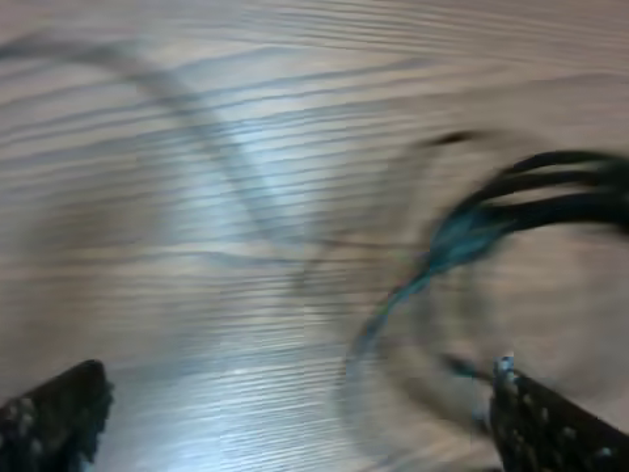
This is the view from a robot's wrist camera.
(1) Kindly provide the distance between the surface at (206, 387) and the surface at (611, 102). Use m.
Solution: About 0.384m apart.
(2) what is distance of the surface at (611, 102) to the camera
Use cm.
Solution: I'd say 35.2cm.
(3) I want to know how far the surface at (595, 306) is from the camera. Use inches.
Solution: Looks like 14.4in.
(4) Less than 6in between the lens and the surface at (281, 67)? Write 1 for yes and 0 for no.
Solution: 0
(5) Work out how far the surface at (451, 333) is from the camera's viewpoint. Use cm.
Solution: I'd say 32.2cm.
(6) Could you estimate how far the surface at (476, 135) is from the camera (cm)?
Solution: Roughly 31.4cm from the viewpoint.
